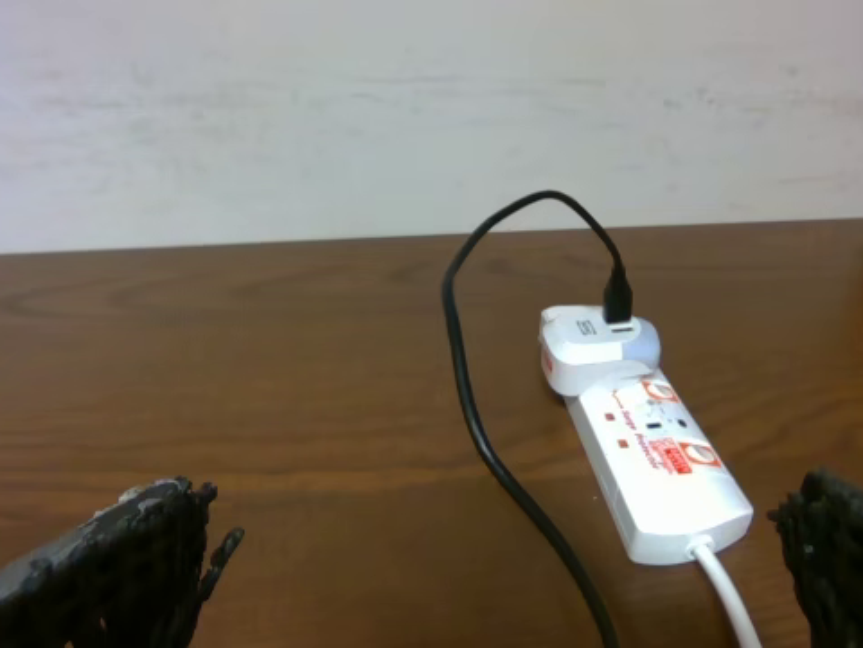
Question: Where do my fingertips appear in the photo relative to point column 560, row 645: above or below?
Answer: Above.

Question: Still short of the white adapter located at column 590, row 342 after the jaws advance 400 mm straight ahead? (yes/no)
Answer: No

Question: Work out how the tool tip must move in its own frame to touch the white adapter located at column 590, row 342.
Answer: 63 mm to the right, 91 mm down, 252 mm forward.

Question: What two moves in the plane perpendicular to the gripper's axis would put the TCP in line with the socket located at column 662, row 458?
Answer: 89 mm to the right, 116 mm down.

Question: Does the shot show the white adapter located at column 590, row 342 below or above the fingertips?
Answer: Above.

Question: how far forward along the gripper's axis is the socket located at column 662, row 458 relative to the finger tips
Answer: Roughly 170 mm.

